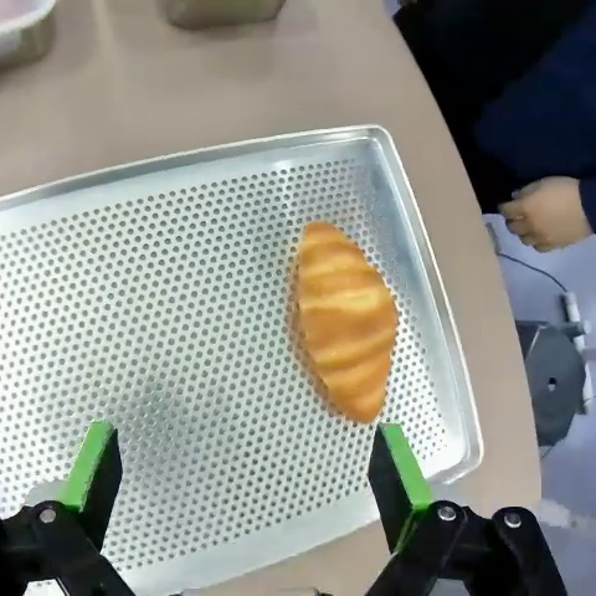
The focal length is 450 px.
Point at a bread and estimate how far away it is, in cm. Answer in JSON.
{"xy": [347, 307], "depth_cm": 28.7}
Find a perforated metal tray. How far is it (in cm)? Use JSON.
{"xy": [121, 292], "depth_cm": 30.7}
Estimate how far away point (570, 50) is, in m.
0.325
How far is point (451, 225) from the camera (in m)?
0.372
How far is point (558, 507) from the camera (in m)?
0.614
